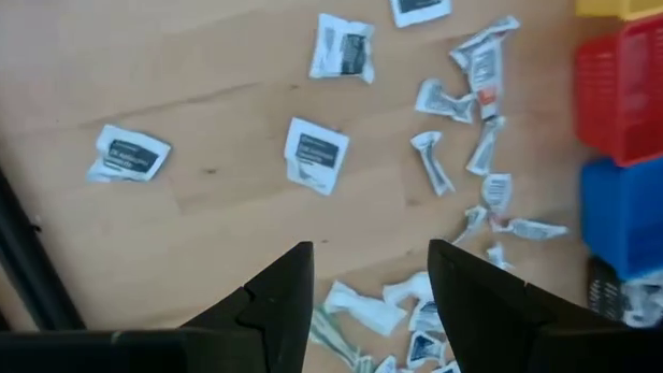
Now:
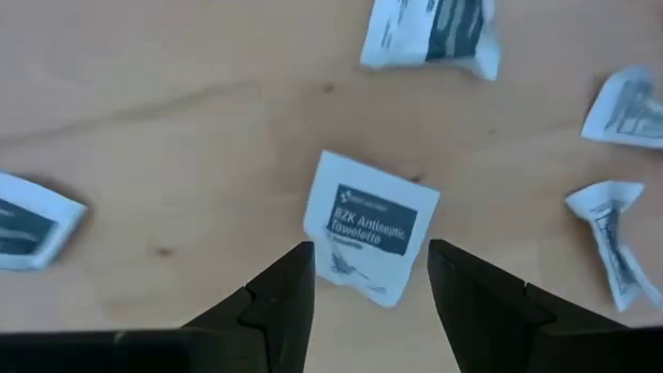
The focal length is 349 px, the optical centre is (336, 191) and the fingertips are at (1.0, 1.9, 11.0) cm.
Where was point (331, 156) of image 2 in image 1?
[297, 119]
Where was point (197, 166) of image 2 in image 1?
[228, 125]
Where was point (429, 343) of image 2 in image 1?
[348, 215]
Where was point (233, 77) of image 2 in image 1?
[246, 81]
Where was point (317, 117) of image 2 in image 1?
[289, 101]
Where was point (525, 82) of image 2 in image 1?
[387, 84]
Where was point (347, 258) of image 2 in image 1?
[306, 170]
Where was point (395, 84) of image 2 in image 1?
[326, 85]
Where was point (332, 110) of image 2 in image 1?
[296, 97]
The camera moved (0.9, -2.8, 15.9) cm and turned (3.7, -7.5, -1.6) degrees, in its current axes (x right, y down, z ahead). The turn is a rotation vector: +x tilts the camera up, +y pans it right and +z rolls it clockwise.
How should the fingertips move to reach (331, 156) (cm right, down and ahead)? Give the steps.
Match in image 1: (297, 119)
Lens distortion: small, but the point shifts too little to triangulate reliably
Depth ≈ 14.2 cm
Right of the camera = (x - centre x) * depth / focal length = (331 - 336) * 14.2 / 349 = -0.2 cm
Down from the camera = (y - centre y) * depth / focal length = (156 - 191) * 14.2 / 349 = -1.4 cm
Offset = (right, down, depth) - fingertips = (-0.2, -1.4, 14.2) - (1.0, 1.9, 11.0) = (-1.2, -3.3, 3.2) cm
Would closing now pinch that exact spot? no
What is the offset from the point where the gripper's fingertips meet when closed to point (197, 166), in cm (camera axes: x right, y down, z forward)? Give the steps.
Match in image 1: (228, 125)
Lens distortion: small
With the camera's turn undone = (228, 125) rotated by (-3.7, 7.5, 1.6) degrees = (279, 148)
Parallax in x = 279 - 197 = 82 px
Pixels from centre = 279 - 336 = -57 px
Depth = (focal length * move right - pixels from centre * move ahead) / parallax = (349 * 0.9 - (-57) * 15.9) / 82 = (314.1 - (-906.3)) / 82 = 1220.4 / 82 = 14.9 cm
Right of the camera = (x - centre x) * depth / focal length = (197 - 336) * 14.9 / 349 = -5.9 cm
Down from the camera = (y - centre y) * depth / focal length = (166 - 191) * 14.9 / 349 = -1.1 cm
Offset = (right, down, depth) - fingertips = (-5.9, -1.1, 14.9) - (1.0, 1.9, 11.0) = (-6.9, -3.0, 3.9) cm
Would closing now pinch that exact spot? no
